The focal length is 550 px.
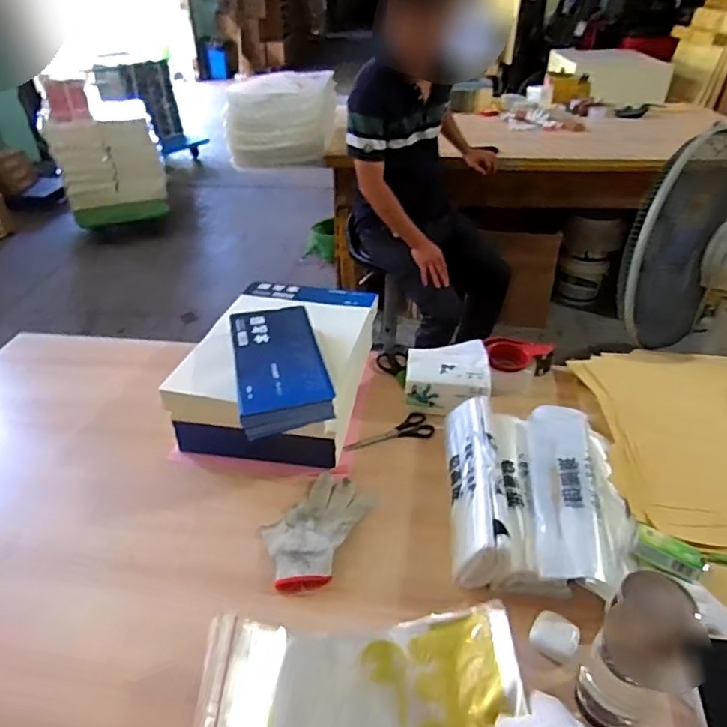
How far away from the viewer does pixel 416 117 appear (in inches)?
67.15

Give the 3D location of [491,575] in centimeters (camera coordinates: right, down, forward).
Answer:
(15.4, 25.7, 66.3)

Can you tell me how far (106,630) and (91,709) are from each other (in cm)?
8.5

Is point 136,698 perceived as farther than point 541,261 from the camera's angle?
No

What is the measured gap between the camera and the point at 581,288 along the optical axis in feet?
8.914

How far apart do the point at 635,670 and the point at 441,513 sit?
312mm

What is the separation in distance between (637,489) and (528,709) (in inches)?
15.42

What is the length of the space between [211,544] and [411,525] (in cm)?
27.1

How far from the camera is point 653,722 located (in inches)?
22.01

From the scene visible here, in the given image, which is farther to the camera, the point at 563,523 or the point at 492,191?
the point at 492,191

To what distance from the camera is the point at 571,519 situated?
2.251ft

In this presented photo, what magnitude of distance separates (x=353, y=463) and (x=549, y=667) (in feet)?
1.252

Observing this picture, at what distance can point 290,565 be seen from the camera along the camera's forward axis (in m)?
0.691

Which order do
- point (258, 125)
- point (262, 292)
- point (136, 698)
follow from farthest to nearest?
point (258, 125) → point (262, 292) → point (136, 698)

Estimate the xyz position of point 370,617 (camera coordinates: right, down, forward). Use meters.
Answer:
(0.008, 0.300, 0.649)

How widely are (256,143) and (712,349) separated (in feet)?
5.603

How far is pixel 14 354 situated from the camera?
42.18 inches

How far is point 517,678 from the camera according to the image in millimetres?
534

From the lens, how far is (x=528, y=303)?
2360mm

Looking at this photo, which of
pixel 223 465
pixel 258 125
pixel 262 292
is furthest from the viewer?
pixel 258 125

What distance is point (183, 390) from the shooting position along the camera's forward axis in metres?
0.821

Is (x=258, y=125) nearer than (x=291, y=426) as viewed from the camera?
No

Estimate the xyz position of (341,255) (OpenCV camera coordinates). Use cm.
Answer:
(-9.7, -47.0, 240.0)
